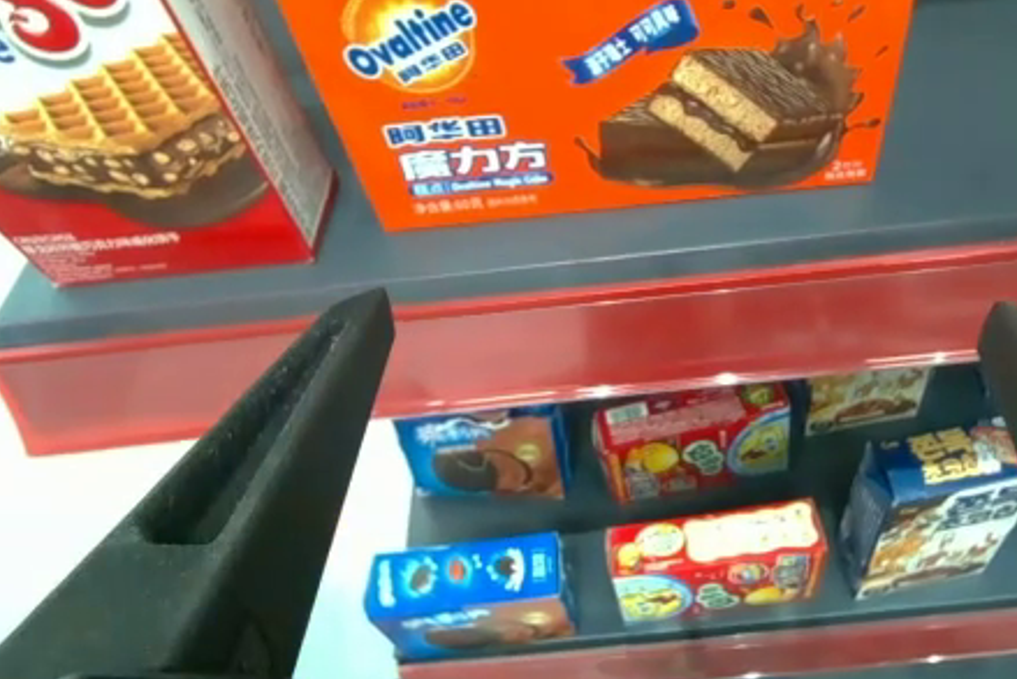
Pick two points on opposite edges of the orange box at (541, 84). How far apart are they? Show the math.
True span ≈ 17.2 cm
Edges: (316, 84), (893, 84)
Span in the image = 893 - 316 = 577 px
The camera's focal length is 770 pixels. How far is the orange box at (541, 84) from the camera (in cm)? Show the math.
Distance from the camera = focal length × true span / span in the image = 770 × 17.2 / 577 = 23.0 cm
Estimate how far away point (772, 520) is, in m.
0.54
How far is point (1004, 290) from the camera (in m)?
0.26
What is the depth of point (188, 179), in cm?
23.2
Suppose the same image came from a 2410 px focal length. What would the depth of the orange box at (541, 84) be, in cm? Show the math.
Distance from the camera = focal length × true span / span in the image = 2410 × 17.2 / 577 = 71.8 cm
